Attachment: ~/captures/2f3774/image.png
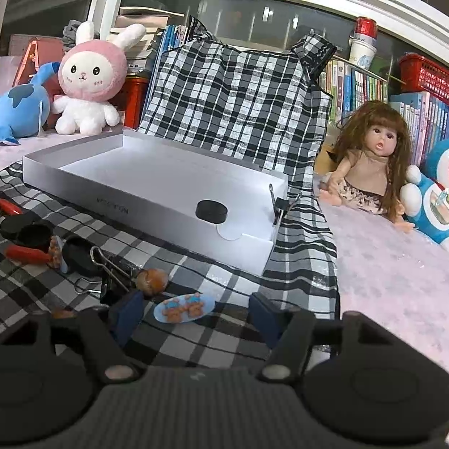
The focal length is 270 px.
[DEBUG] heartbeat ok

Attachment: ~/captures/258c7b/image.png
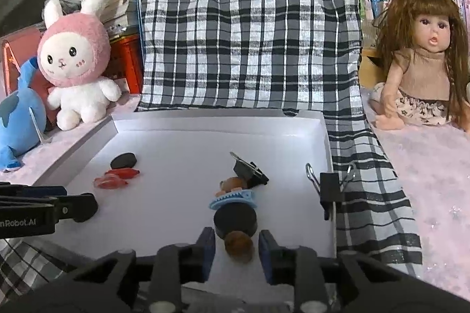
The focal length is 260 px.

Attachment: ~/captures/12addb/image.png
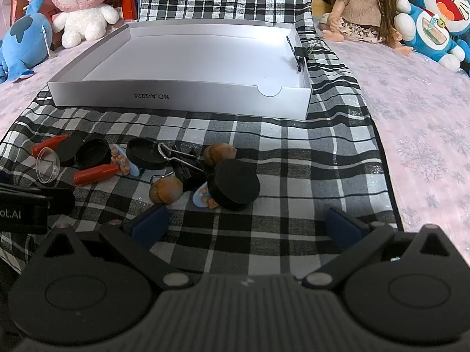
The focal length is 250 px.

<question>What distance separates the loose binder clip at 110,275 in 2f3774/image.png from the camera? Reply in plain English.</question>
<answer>Estimated at 6.5 in.</answer>
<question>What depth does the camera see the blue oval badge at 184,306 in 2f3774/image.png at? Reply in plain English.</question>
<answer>The depth is 6.2 in.</answer>
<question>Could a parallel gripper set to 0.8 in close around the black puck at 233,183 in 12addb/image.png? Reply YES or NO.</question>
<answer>NO</answer>
